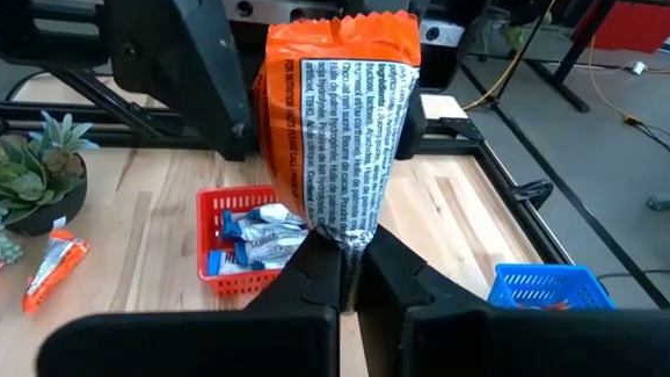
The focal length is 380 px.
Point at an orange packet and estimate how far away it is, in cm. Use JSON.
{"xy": [67, 248], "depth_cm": 37.9}
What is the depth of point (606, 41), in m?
3.392
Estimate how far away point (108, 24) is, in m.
0.115
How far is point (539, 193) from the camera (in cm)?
55.0
